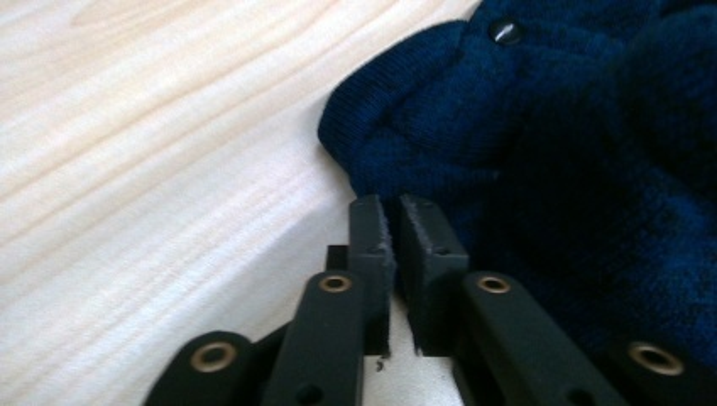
- Tell me the distance between the spot at (386, 308) and the garment at (550, 153). In m, please.
- 0.051 m
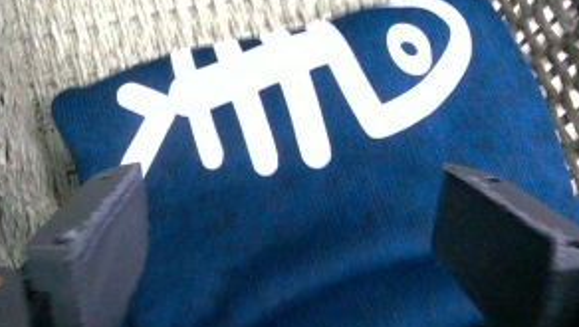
- Tell me the distance between the folded navy garment at (330, 224) and the white fish skeleton at (300, 100). In m, please.
- 0.059 m
